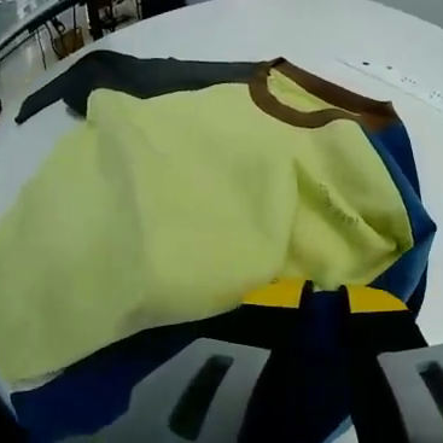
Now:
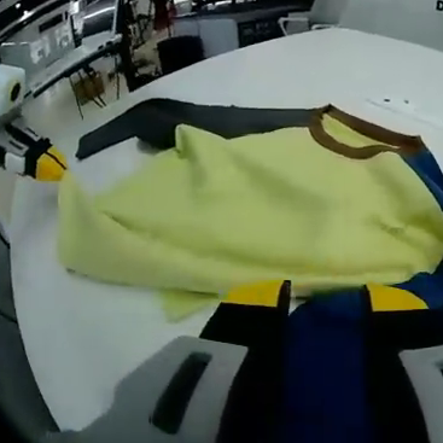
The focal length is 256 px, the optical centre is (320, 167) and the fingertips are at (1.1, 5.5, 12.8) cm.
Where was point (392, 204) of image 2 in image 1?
[344, 188]
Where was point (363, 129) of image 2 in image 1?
[319, 90]
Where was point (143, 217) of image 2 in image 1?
[55, 194]
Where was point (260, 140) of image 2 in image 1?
[185, 100]
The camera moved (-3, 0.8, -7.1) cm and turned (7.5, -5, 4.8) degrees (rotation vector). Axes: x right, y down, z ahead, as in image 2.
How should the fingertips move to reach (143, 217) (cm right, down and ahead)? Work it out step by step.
Same point in image 1: (55, 194)
Lens distortion: too large to triangulate
Depth by eye: about 19.3 cm
Right of the camera: about -16.6 cm
Down from the camera: about 4.7 cm
From the fingertips = (right, down, depth) - fingertips = (-16.6, 4.7, 19.3) - (1.1, 5.5, 12.8) = (-17.7, -0.8, 6.5) cm
Between the fingers? no
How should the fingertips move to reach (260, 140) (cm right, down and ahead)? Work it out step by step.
Same point in image 1: (185, 100)
Lens distortion: too large to triangulate
Depth by eye: about 28.9 cm
Right of the camera: about -7.0 cm
Down from the camera: about -3.1 cm
From the fingertips = (right, down, depth) - fingertips = (-7.0, -3.1, 28.9) - (1.1, 5.5, 12.8) = (-8.1, -8.6, 16.1) cm
Between the fingers? no
